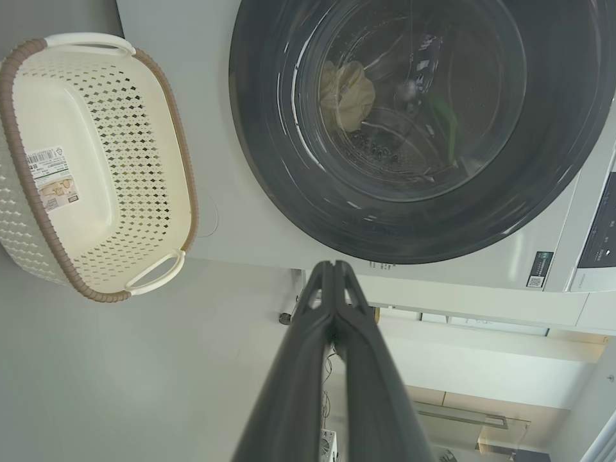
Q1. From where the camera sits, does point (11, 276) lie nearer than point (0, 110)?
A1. no

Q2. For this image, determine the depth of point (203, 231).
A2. Around 59.6 centimetres.

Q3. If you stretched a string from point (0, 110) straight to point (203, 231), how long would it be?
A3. My estimate is 35.7 centimetres.

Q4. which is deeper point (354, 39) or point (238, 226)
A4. It's point (238, 226).

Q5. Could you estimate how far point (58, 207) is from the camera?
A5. Looks like 42.8 centimetres.

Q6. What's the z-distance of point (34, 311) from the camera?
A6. Roughly 41.5 centimetres from the viewpoint.

